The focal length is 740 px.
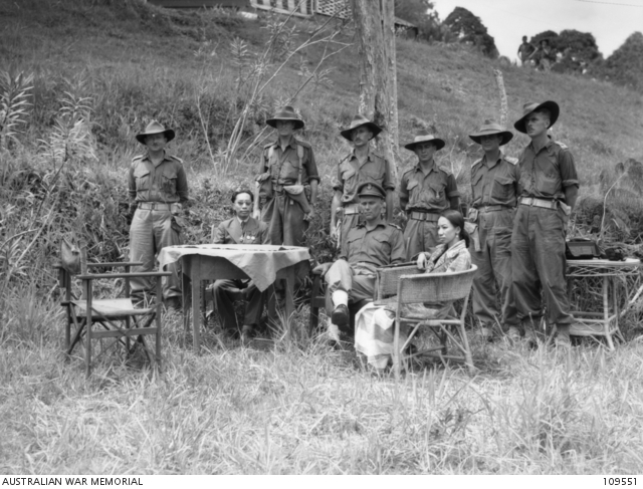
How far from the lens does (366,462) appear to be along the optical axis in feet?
12.4

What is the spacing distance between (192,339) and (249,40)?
590 inches

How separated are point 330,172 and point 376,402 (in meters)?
5.53

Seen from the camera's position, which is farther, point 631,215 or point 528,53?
point 528,53

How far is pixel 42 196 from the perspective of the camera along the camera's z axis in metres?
7.96

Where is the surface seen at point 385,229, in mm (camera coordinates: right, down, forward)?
(562, -133, 6500)

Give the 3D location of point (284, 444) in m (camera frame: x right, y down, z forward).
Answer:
(-0.20, 1.09, 4.04)

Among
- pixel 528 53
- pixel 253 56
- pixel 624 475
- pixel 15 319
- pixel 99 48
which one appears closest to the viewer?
pixel 624 475

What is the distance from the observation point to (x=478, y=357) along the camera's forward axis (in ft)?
19.4

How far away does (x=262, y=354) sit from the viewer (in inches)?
227

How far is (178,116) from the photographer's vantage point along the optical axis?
11391mm

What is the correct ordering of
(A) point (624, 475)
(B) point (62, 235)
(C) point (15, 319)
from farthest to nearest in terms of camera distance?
(B) point (62, 235)
(C) point (15, 319)
(A) point (624, 475)

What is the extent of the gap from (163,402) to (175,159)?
351 cm

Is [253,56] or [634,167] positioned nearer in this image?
[634,167]

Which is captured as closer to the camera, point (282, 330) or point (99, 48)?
point (282, 330)

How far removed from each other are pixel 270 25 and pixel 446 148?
3967mm

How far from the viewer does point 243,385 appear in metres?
4.98

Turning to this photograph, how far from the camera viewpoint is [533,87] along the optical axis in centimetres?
2425

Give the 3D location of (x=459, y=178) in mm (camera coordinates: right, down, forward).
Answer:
(1738, -834, 9281)

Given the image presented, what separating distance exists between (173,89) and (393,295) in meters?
7.09

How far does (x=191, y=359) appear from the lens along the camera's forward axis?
559 centimetres

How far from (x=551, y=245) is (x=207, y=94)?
24.0 ft

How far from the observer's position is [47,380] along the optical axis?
4.99 m
